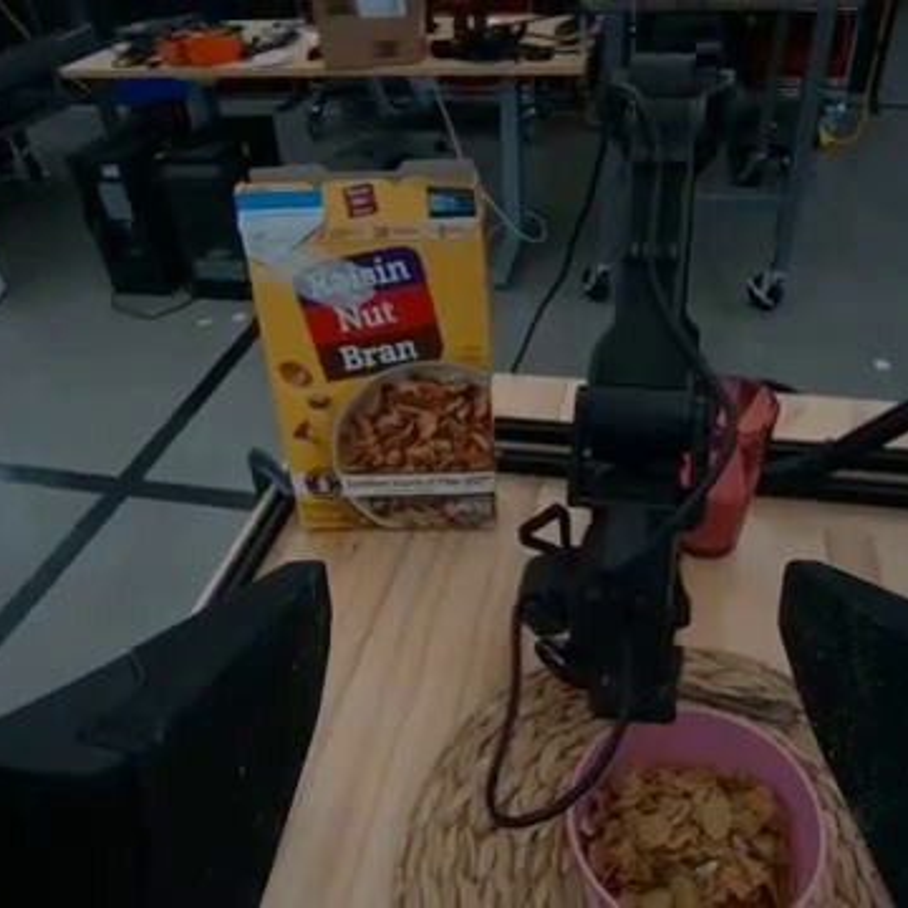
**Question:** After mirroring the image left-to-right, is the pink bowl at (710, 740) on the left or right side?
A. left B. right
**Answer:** A. left

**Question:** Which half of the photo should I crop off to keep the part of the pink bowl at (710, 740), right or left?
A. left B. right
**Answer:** A. left

